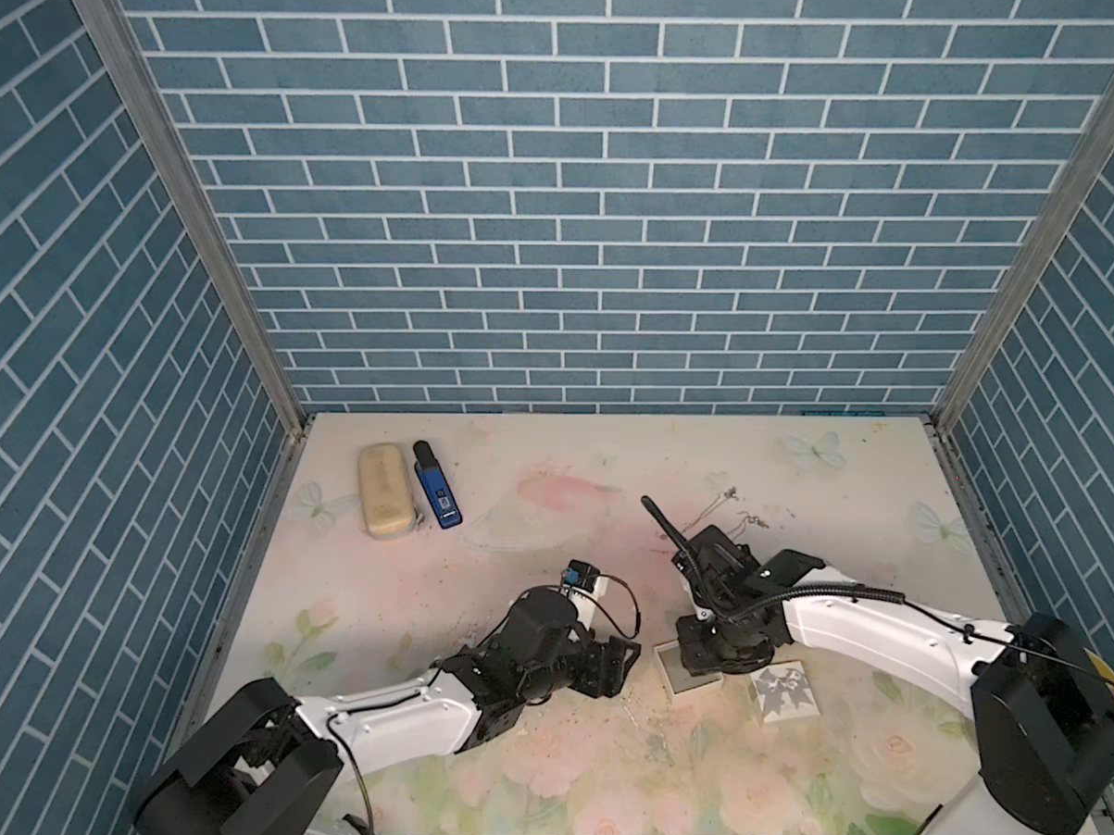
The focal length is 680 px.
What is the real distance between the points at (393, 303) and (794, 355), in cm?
67.3
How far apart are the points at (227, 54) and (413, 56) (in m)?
0.22
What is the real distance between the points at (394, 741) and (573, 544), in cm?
54.4
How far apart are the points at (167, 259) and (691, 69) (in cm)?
72.1
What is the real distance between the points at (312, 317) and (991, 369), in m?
1.13
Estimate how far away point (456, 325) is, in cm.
112.2
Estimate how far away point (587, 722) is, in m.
0.89
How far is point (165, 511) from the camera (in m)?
0.90
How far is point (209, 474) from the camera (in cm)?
99.8
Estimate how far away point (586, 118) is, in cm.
87.2
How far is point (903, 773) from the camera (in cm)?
85.4
